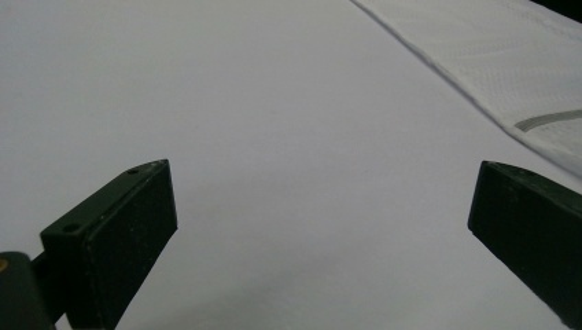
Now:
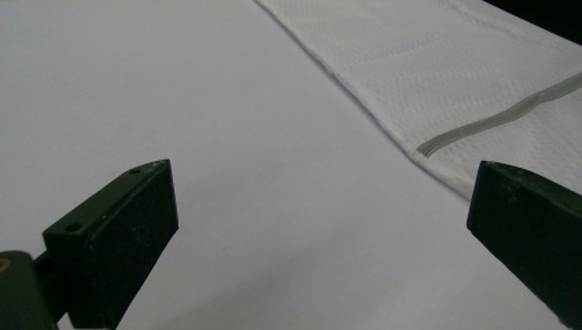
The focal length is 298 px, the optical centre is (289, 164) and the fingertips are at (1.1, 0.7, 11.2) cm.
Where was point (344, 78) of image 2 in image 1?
[444, 67]
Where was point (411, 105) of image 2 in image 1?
[505, 92]
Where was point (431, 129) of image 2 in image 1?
[527, 112]
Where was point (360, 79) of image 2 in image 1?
[459, 69]
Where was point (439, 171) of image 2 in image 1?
[537, 143]
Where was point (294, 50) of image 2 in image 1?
[396, 43]
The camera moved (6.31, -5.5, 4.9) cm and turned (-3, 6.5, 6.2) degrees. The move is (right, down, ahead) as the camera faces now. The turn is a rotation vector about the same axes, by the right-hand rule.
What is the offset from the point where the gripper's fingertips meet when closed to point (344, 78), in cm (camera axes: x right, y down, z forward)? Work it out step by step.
In image 1: (444, 67)
Lens distortion: small
Corrected for the turn = (444, 67) rotated by (3, -6.5, -6.2) degrees = (394, 41)
Parallax in x = 394 - 344 = 50 px
Pixels from centre = 394 - 289 = 105 px
Depth = (focal length * move right - pixels from centre * move ahead) / parallax = (298 * 6.31 - 105 * 4.9) / 50 = (1880.38 - 514.5) / 50 = 1365.88 / 50 = 27.3 cm
Right of the camera = (x - centre x) * depth / focal length = (344 - 289) * 27.3 / 298 = 5.0 cm
Down from the camera = (y - centre y) * depth / focal length = (78 - 164) * 27.3 / 298 = -7.9 cm
From the fingertips = (right, down, depth) - fingertips = (5.0, -7.9, 27.3) - (1.1, 0.7, 11.2) = (3.9, -8.6, 16.1) cm
Between the fingers? no
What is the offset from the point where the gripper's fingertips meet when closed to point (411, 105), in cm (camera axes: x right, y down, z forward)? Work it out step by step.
In image 1: (505, 92)
Lens distortion: small
Corrected for the turn = (505, 92) rotated by (3, -6.5, -6.2) degrees = (451, 61)
Parallax in y = 61 - 105 = -44 px
Pixels from centre = 61 - 164 = -103 px
Depth = (focal length * move down - pixels from centre * move ahead) / parallax = (298 * (-5.5) - (-103) * 4.9) / (-44) = (-1639 - (-504.7)) / (-44) = -1134.3 / (-44) = 25.8 cm
Right of the camera = (x - centre x) * depth / focal length = (411 - 289) * 25.8 / 298 = 10.6 cm
Down from the camera = (y - centre y) * depth / focal length = (105 - 164) * 25.8 / 298 = -5.1 cm
From the fingertips = (right, down, depth) - fingertips = (10.6, -5.1, 25.8) - (1.1, 0.7, 11.2) = (9.5, -5.8, 14.6) cm
Between the fingers? no
